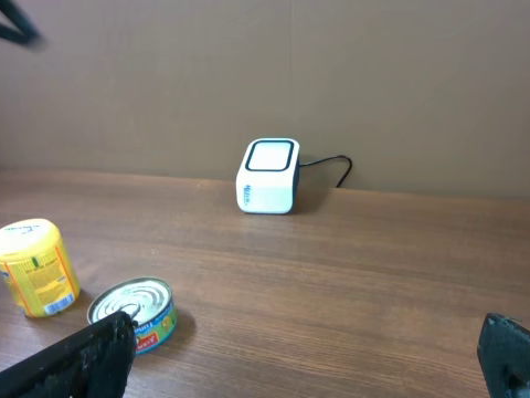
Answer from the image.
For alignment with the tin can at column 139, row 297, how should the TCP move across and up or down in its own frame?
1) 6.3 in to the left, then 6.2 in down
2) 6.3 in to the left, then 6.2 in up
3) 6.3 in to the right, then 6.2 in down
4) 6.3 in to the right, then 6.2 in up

1)

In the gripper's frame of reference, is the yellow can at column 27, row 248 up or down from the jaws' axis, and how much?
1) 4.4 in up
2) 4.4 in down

2)

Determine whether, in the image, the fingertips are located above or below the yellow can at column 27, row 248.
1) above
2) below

2)

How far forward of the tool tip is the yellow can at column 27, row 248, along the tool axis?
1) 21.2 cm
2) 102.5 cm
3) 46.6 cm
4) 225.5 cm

1)

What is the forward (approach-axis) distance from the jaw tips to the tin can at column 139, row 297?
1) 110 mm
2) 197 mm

2)

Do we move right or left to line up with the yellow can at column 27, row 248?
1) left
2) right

1)

